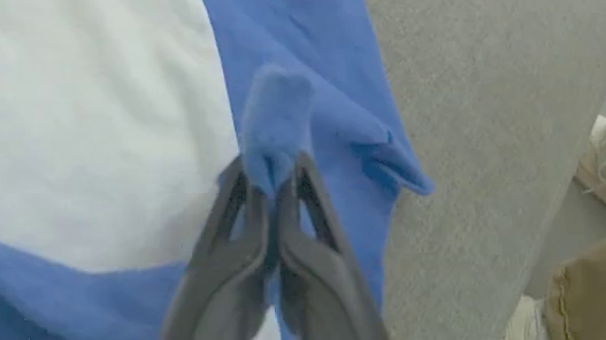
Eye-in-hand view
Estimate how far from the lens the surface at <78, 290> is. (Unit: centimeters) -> Around 15 centimeters
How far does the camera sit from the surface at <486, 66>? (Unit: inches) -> Around 11 inches
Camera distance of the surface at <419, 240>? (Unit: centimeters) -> Around 23 centimeters
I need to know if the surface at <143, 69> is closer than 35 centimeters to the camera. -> Yep
